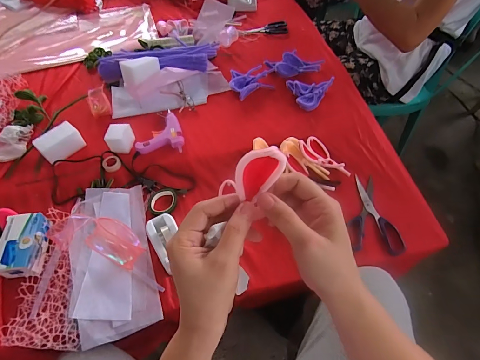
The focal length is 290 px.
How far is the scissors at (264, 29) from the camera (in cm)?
95.9
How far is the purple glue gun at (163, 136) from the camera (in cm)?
69.2
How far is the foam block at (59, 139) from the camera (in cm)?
66.0
